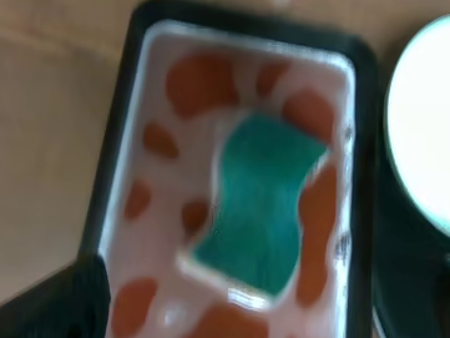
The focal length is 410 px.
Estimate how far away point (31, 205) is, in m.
0.268
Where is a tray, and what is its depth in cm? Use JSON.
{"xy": [413, 247], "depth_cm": 31.7}
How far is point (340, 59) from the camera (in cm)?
33.5
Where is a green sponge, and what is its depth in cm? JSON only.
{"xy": [249, 247], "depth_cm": 26.3}
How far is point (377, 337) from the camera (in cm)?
29.4
